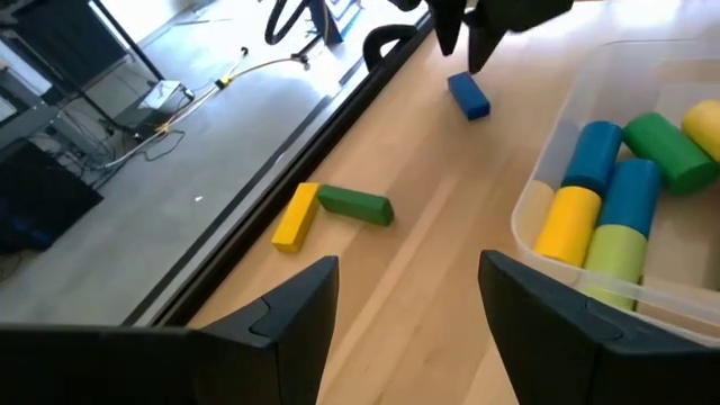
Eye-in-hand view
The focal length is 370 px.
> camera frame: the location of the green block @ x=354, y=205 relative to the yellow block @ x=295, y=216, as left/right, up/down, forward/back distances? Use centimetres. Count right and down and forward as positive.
6, -1, -2
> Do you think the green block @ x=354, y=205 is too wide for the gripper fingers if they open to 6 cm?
No.
